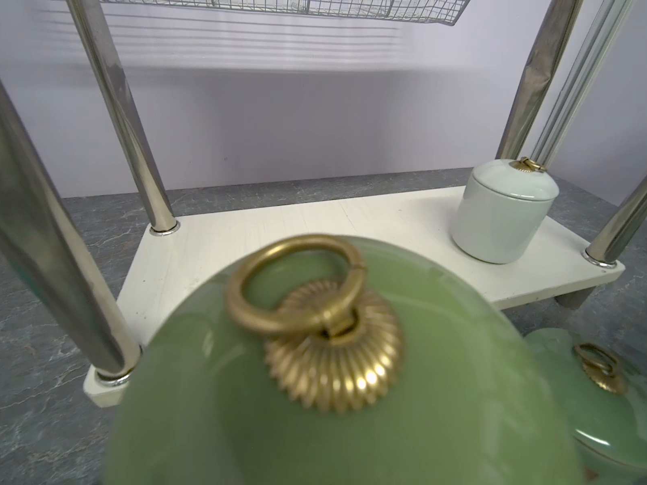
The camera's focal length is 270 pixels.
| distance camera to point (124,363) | 18.1 cm |
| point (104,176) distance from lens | 49.6 cm |
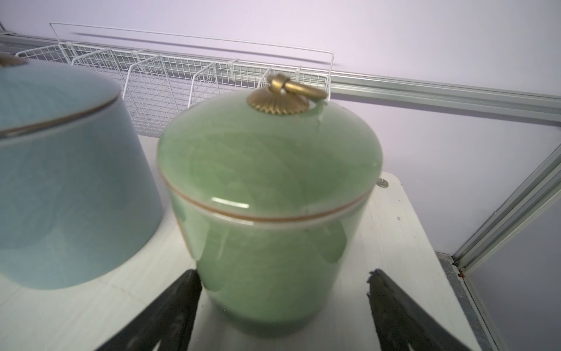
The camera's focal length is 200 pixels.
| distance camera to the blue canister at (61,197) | 8.4 cm |
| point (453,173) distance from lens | 41.3 cm |
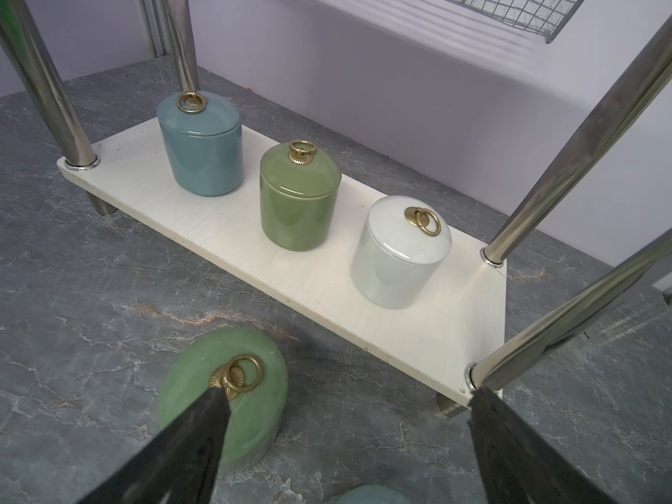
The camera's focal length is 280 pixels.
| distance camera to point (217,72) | 65.0 cm |
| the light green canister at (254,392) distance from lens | 18.8 cm |
